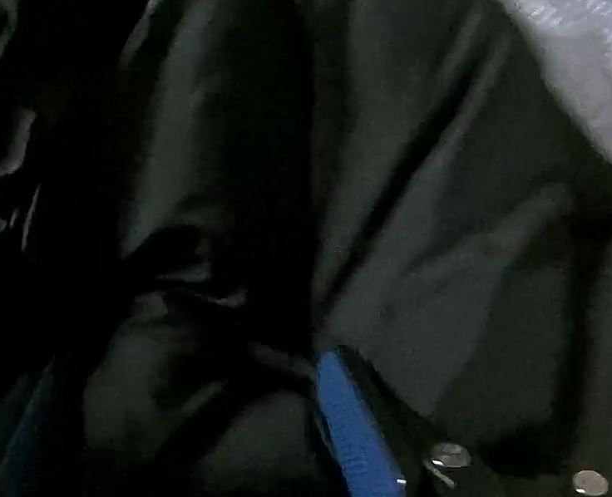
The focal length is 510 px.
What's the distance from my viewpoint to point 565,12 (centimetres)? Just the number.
27.5
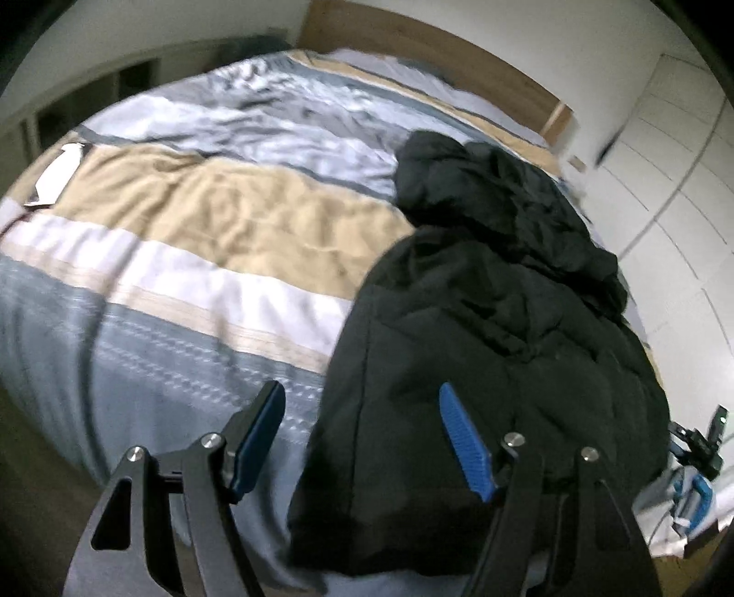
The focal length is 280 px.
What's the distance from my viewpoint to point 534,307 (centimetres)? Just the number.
23.4
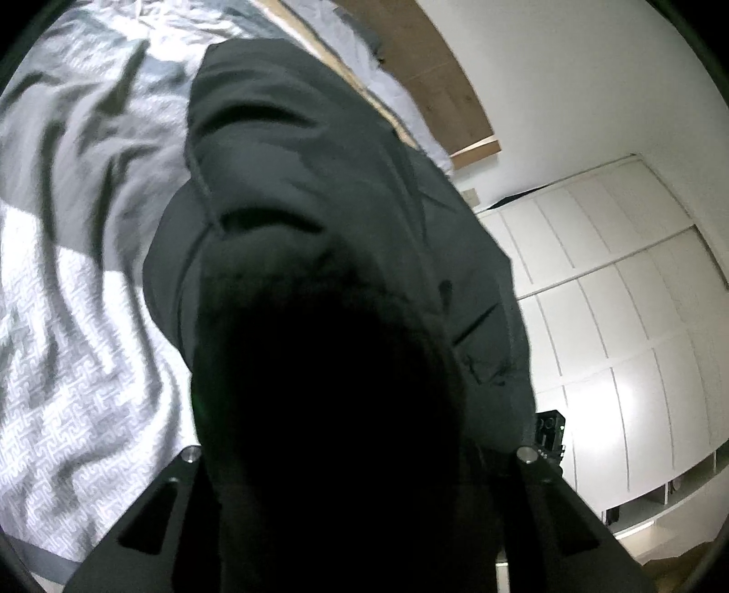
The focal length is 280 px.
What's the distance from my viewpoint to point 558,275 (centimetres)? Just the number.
139.7
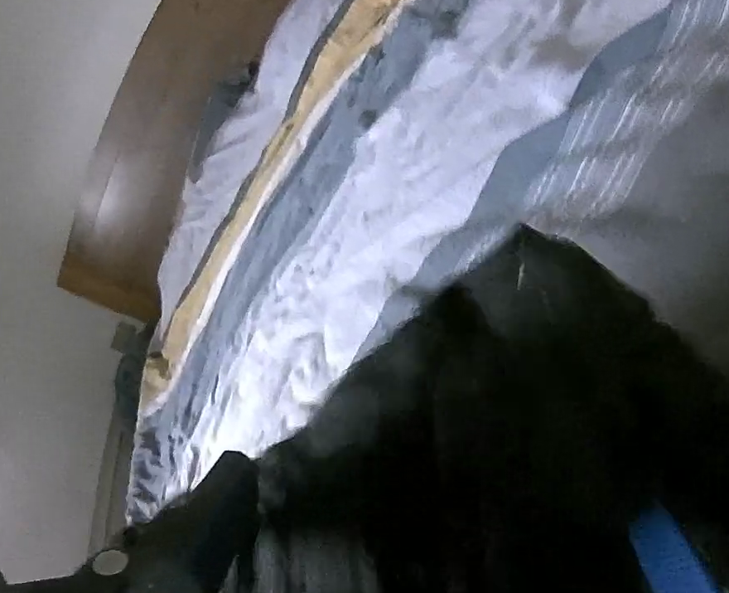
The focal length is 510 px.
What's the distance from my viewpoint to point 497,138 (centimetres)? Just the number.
35.8
